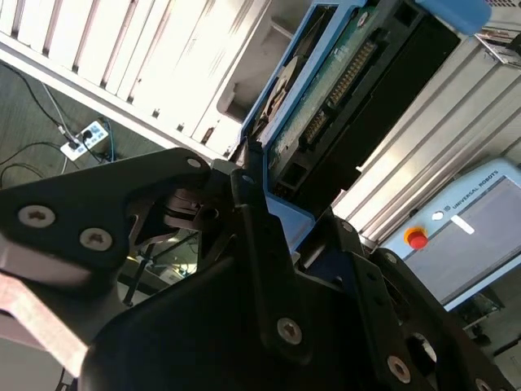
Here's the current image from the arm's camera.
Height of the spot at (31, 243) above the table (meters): 0.42
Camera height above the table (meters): 0.46
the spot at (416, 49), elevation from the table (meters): 0.35
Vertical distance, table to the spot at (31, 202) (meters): 0.41
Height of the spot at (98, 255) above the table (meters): 0.41
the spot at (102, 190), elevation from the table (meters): 0.39
